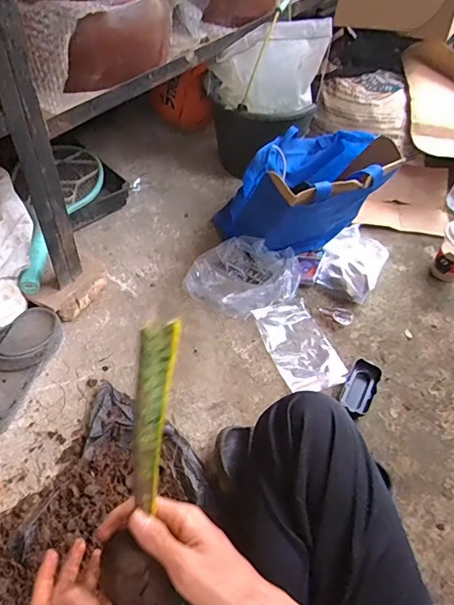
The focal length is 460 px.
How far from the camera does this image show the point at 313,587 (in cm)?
48.9

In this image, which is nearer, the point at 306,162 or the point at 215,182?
the point at 306,162

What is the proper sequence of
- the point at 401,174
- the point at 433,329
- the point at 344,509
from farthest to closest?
the point at 401,174, the point at 433,329, the point at 344,509

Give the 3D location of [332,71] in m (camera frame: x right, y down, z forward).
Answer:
(0.268, -0.586, 1.195)

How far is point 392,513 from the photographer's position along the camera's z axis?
20.79 inches

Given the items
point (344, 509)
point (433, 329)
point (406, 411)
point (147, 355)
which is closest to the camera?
point (147, 355)

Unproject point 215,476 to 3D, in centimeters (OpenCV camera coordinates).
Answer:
(-1.7, 26.8, 69.1)

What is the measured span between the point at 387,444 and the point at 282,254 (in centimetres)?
41.5

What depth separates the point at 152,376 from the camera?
31.8 cm

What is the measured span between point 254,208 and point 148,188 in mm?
358

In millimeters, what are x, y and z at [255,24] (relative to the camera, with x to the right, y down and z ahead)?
(58, -573, 972)

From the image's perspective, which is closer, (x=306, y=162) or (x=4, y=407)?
(x=4, y=407)

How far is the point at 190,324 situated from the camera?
892mm

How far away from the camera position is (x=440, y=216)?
1175mm

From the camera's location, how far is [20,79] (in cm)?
59.1

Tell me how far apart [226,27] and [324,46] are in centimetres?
20.9

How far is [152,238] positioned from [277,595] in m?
0.82

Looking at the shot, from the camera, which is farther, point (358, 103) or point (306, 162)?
point (358, 103)

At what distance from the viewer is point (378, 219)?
1.18 m

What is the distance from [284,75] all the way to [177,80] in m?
0.31

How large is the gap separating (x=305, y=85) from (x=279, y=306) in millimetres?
502

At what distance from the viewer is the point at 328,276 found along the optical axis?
3.123 feet

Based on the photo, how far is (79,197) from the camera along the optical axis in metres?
1.01
